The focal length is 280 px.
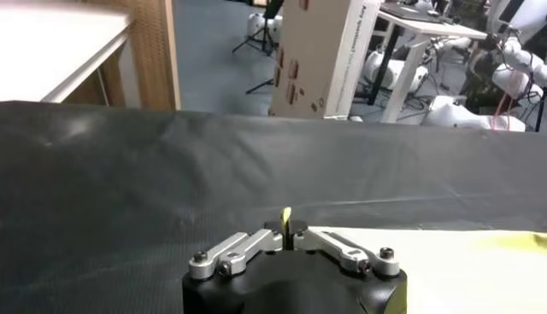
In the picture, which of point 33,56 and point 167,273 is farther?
point 33,56

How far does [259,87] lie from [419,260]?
2249mm

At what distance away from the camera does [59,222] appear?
0.690ft

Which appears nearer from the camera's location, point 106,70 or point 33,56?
point 33,56

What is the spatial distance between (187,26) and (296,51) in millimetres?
2879

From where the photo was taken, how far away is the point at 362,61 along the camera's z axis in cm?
99.9

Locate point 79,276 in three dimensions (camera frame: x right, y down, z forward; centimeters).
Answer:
(-12.7, 7.7, 18.2)

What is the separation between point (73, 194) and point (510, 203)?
0.430 meters

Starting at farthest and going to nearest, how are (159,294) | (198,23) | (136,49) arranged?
(198,23) → (136,49) → (159,294)

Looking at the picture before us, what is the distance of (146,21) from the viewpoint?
75.3 centimetres

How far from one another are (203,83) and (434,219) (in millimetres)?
2312

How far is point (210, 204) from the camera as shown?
244mm

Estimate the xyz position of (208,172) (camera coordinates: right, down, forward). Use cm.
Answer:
(-6.4, 1.5, 27.5)

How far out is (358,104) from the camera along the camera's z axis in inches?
93.43

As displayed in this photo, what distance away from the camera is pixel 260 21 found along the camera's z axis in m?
3.294

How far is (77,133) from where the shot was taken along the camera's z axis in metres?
0.294

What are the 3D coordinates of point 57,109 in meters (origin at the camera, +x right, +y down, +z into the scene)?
(-0.251, -0.056, 0.323)

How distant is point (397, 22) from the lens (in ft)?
3.771

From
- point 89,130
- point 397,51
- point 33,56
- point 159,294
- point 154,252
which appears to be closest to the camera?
point 159,294

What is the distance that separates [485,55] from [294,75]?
4.246 ft

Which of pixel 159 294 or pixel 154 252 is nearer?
pixel 159 294

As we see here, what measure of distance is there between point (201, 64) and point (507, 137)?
2609mm

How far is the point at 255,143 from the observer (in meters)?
0.324
